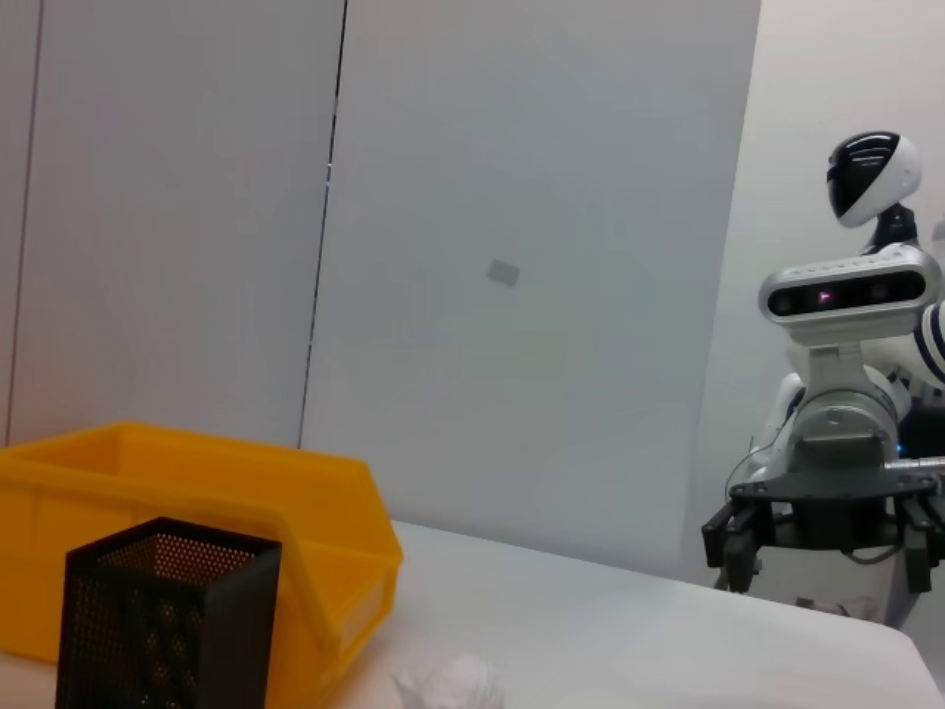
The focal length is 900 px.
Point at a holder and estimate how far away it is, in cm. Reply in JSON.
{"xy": [170, 613], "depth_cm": 38.6}
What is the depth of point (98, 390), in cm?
62.8
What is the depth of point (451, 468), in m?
0.910
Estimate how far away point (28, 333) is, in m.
0.557
